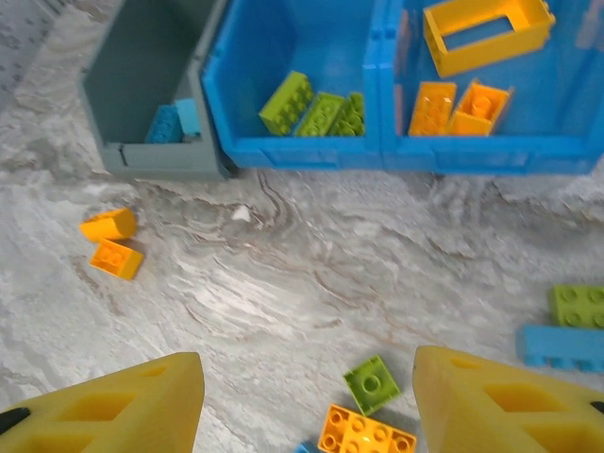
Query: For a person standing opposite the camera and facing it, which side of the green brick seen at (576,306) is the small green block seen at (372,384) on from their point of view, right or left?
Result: Right.
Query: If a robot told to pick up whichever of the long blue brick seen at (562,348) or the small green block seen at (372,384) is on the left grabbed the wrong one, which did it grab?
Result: The long blue brick.
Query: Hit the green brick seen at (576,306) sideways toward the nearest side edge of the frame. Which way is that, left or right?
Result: Right.
